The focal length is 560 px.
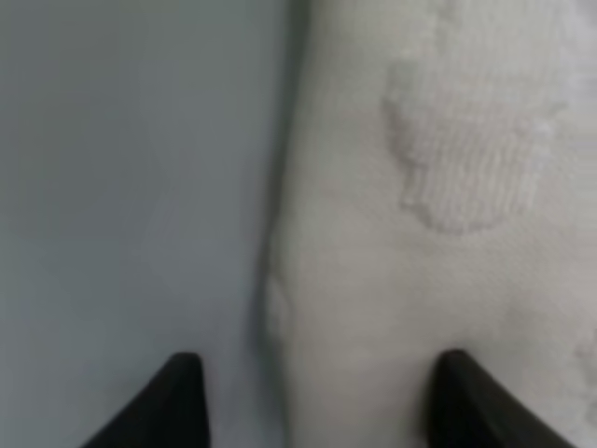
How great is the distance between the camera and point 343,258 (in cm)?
9.7

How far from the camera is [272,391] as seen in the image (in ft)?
0.371

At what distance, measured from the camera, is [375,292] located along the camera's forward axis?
3.92 inches

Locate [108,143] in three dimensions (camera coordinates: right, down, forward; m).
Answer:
(-0.032, -0.015, 0.097)

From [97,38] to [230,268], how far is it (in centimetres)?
4.5

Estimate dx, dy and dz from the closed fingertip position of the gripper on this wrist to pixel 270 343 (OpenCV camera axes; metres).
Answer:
(-0.010, -0.009, -0.012)

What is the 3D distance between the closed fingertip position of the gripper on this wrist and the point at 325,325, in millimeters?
23

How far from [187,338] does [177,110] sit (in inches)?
1.71

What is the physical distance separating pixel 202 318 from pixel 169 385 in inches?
0.67

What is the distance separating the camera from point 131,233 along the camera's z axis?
0.335ft

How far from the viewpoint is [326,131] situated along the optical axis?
0.301ft

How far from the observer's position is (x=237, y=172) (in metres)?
0.098

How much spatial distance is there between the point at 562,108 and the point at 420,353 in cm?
4.8

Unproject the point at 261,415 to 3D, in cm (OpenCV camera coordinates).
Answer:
(-0.7, 3.8, 11.5)

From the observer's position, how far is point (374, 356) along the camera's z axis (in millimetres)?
103

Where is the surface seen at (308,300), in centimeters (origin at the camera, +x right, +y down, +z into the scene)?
(0.2, 1.3, 10.0)

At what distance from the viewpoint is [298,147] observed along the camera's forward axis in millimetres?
94

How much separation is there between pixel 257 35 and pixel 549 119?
49mm

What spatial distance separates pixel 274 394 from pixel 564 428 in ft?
0.180

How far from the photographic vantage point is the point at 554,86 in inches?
3.51

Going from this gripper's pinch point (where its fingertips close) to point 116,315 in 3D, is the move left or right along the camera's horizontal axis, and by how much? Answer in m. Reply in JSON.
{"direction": "left", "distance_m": 0.039}
